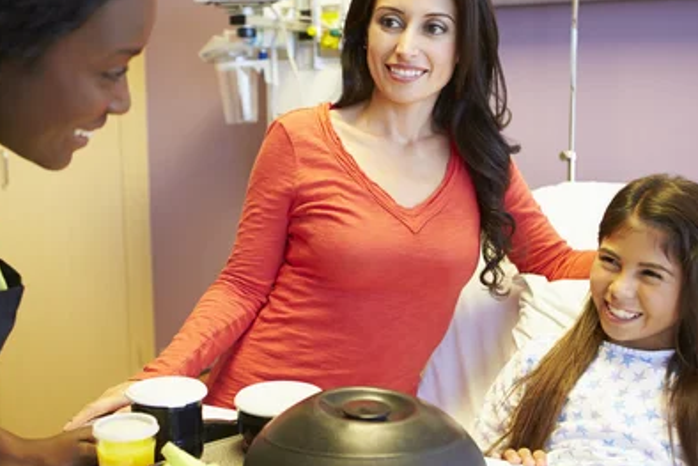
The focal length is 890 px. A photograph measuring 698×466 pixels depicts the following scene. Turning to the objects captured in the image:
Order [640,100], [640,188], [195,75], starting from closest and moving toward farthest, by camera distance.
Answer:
[640,188] < [640,100] < [195,75]

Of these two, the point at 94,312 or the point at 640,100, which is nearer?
the point at 640,100

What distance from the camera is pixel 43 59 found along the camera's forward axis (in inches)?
30.6

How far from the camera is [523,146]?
230 cm

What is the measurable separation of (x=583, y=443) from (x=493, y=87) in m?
0.73

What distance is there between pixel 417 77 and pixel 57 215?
182cm

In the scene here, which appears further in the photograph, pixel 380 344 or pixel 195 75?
pixel 195 75

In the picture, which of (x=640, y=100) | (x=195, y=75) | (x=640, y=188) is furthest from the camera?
(x=195, y=75)

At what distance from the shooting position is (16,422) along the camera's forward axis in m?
3.18

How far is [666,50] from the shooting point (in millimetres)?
2108

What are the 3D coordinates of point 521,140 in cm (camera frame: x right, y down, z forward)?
(44, -24, 231)

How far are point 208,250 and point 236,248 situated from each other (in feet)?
3.90

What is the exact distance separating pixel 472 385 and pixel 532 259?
0.28 metres

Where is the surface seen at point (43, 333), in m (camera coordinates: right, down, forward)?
(-1.09, 0.36, 3.13)

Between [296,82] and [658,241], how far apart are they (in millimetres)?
1327

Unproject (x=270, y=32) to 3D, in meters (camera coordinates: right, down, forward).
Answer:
(-0.22, -0.55, 2.46)

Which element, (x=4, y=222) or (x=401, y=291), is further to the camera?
(x=4, y=222)

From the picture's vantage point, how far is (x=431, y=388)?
180cm

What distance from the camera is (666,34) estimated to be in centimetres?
211

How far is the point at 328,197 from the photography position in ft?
5.42

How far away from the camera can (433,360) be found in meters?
1.81

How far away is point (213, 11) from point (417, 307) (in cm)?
146

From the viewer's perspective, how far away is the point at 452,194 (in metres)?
1.71
